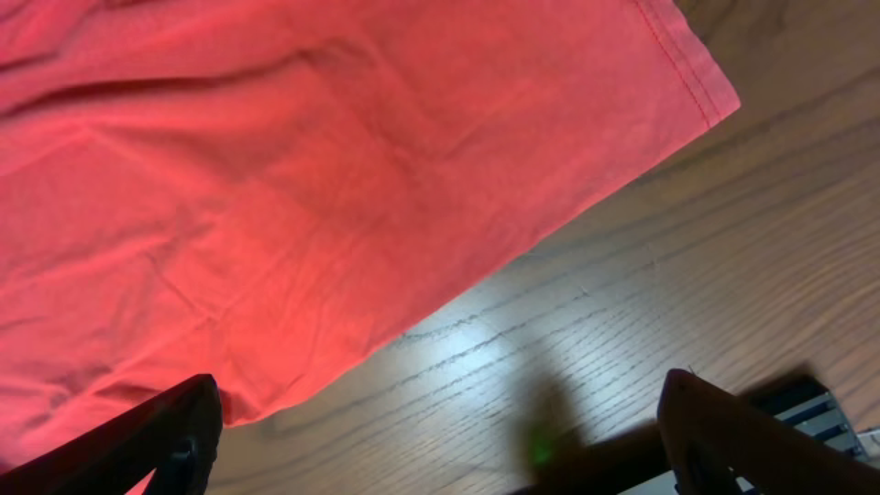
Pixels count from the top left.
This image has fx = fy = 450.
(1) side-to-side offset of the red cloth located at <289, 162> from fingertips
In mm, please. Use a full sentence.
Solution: With respect to the gripper tips, the lateral displacement of the red cloth located at <289, 162> is 98 millimeters left.
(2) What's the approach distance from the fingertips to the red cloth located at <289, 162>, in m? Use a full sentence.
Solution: The remaining forward travel before the fingers are even with the red cloth located at <289, 162> is 0.218 meters.
